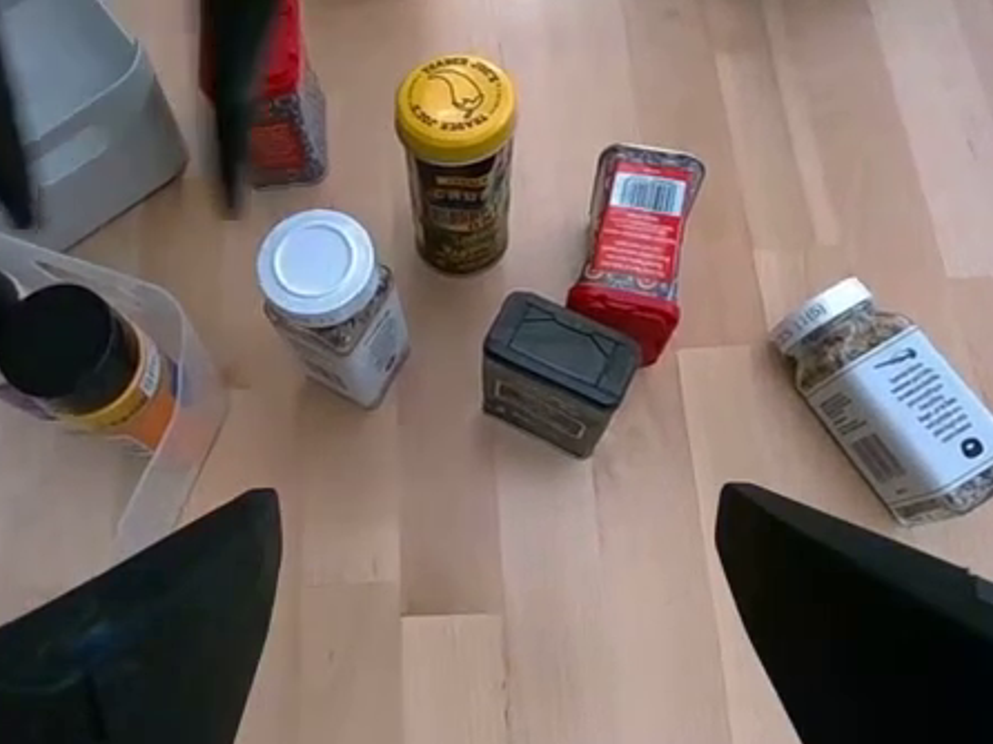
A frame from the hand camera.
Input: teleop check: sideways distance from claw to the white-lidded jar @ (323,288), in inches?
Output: Best guess: 1.9 in to the left.
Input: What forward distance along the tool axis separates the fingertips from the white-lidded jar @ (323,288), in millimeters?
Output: About 170 mm, forward only.
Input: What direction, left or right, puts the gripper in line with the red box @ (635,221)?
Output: For the red box @ (635,221), it's right.
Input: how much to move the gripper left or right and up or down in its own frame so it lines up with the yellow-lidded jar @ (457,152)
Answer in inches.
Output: Move the gripper 0.1 in to the right and 1.8 in up.
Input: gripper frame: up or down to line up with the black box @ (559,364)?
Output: For pointing at the black box @ (559,364), the required vertical shift in gripper coordinates is down.
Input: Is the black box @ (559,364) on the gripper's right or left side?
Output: From what I can see, right.
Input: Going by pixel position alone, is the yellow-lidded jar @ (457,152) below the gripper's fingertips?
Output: No.
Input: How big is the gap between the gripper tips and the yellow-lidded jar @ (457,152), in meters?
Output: About 0.212 m from the yellow-lidded jar @ (457,152).
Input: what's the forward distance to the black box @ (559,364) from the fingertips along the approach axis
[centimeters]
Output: About 17.2 cm.
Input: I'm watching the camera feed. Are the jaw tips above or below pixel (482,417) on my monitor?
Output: The jaw tips appear below pixel (482,417) in the shot.
